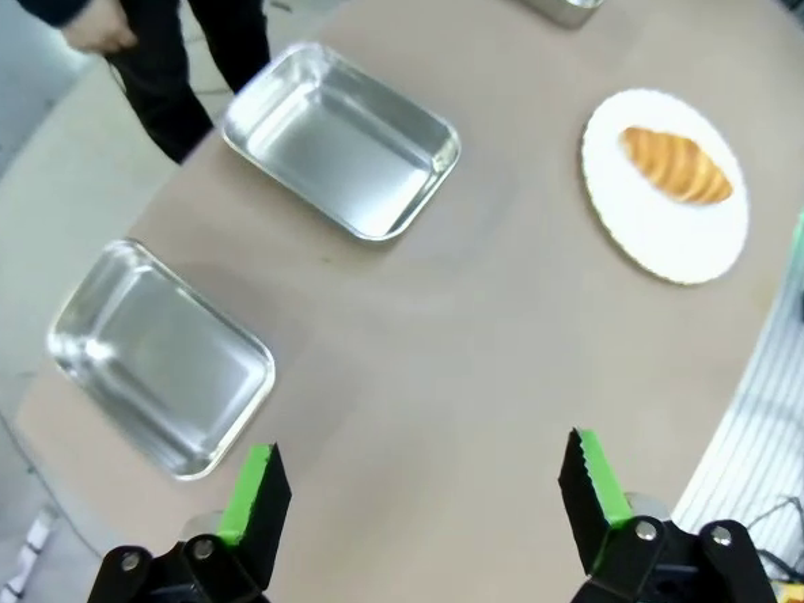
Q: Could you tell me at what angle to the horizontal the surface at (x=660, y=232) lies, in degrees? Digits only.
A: 5
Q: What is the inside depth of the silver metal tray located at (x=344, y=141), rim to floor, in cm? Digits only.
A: 5.2
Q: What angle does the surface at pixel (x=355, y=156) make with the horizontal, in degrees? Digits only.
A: 1
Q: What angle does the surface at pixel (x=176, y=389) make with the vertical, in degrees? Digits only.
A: 89
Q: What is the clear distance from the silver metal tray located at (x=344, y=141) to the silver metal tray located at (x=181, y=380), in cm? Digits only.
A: 11.6
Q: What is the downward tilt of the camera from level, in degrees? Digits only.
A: 79
